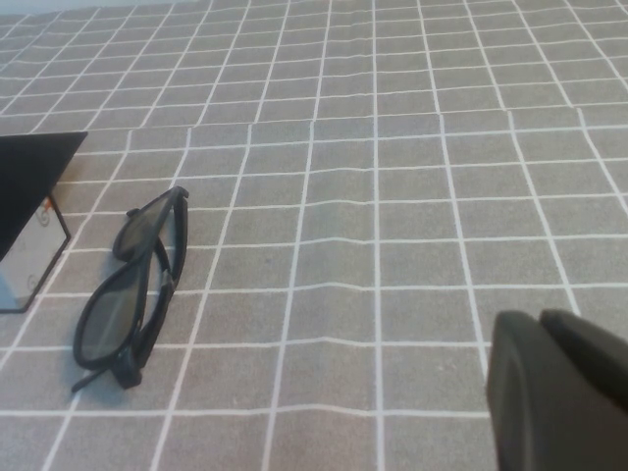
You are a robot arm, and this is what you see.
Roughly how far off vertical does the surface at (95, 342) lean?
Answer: 75 degrees
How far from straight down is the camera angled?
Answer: 51 degrees
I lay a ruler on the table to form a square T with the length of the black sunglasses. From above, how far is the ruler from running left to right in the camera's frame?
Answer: 7 degrees
